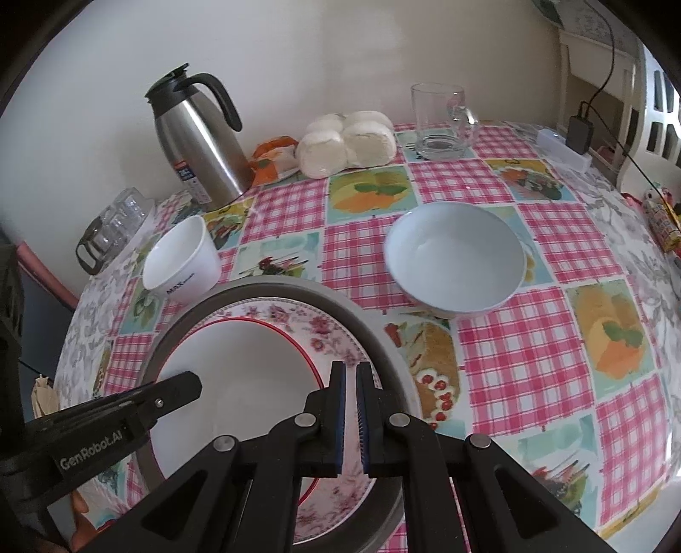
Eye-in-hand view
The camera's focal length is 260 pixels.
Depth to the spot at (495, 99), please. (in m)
0.384 m
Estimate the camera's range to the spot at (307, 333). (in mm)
189 mm
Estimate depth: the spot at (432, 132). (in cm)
31.9 cm
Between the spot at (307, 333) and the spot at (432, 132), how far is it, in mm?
344 mm
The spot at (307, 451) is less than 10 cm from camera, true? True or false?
true
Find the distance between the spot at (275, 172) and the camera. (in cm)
37.9 cm
